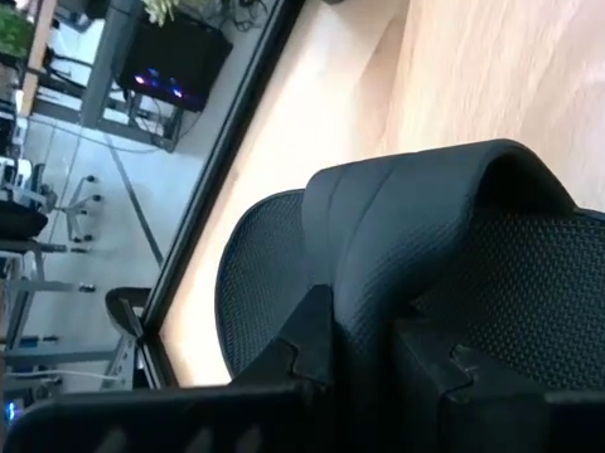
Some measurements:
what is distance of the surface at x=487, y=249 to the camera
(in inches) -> 4.4in.
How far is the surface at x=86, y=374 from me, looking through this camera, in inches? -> 108.7in.
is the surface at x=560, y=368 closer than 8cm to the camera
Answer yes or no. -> No.
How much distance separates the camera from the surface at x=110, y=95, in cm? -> 239.5cm.
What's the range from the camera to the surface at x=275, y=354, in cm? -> 6.9cm.
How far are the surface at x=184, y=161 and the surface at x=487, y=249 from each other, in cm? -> 257.3cm.
